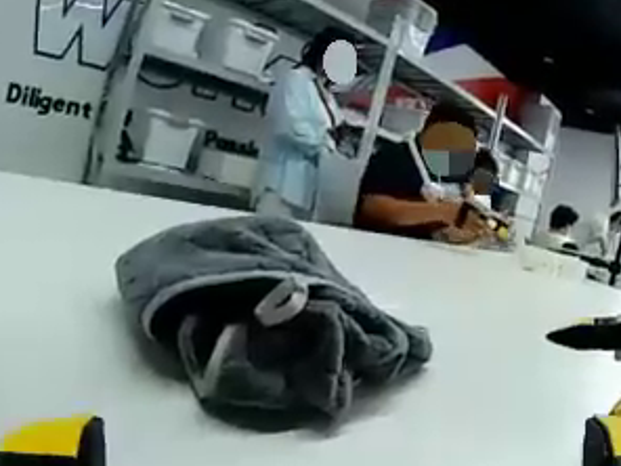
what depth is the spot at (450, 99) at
3.64 meters
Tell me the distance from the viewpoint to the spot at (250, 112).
2.91 meters
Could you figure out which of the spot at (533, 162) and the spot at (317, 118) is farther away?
the spot at (533, 162)
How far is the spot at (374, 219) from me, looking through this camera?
1.57 meters
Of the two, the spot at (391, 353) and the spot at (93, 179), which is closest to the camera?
the spot at (391, 353)
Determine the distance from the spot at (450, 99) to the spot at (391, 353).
3.78 meters
